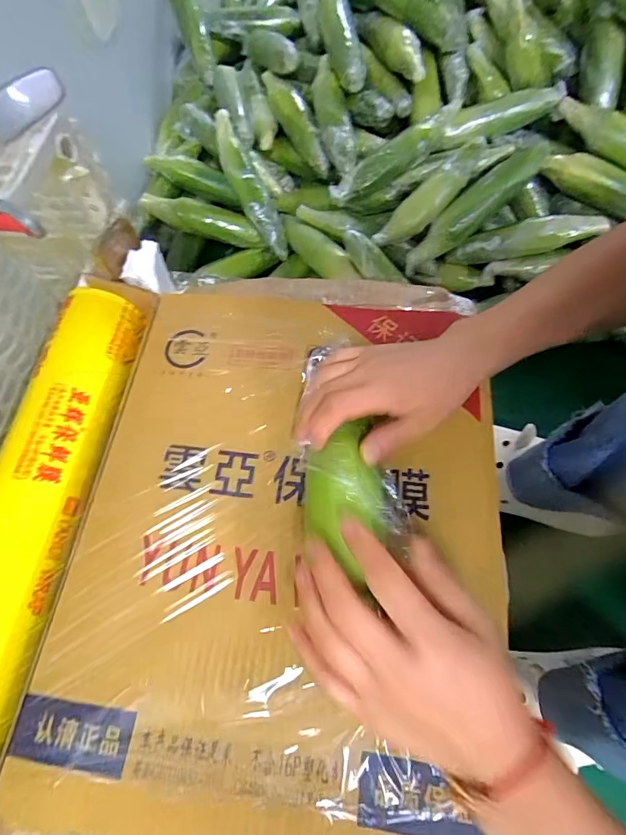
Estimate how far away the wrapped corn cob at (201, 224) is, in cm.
77.5
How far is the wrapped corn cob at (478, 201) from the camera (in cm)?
69.3
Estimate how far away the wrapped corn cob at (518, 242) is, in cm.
68.3
